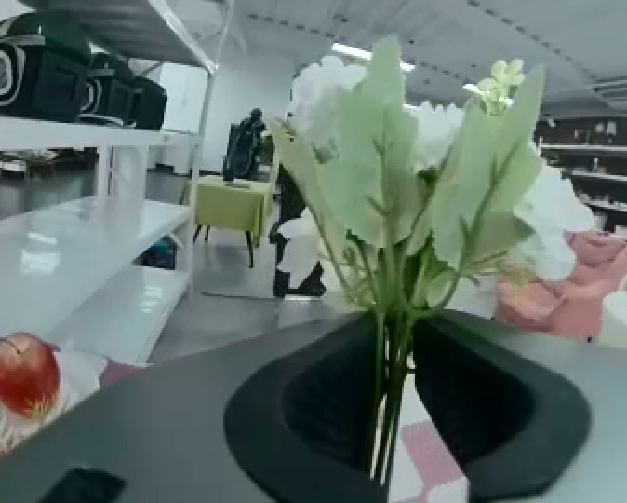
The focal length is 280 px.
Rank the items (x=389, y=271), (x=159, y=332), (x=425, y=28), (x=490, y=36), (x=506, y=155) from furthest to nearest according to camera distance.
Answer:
(x=425, y=28)
(x=490, y=36)
(x=159, y=332)
(x=389, y=271)
(x=506, y=155)

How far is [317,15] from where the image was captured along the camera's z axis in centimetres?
294.8

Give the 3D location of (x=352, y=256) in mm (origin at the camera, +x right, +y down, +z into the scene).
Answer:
(14, 2, 105)

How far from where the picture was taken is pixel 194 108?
430.3 cm

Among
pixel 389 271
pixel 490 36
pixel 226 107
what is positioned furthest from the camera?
pixel 226 107

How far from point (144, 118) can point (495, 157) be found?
157.8cm

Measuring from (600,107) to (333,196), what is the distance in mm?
5358

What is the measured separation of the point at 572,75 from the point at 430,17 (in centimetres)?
222.2

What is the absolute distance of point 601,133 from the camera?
2.480 m

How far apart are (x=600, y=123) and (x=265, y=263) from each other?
505.8 cm

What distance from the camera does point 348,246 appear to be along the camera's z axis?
0.105 metres

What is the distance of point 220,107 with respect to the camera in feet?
14.536

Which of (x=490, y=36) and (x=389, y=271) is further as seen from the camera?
(x=490, y=36)

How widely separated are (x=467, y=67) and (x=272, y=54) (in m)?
3.396

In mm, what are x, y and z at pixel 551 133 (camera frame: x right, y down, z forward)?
(3977, -1851, 3312)

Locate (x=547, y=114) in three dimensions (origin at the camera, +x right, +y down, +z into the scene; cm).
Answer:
(399.1, -222.9, 331.2)

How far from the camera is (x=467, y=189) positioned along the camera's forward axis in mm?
81

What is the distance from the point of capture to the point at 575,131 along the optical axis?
2.888 meters

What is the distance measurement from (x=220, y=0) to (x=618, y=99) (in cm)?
507.5

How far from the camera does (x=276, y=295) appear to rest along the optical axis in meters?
1.369

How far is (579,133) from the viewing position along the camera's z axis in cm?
282.6

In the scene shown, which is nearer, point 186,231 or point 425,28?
point 186,231

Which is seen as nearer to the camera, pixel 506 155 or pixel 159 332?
pixel 506 155
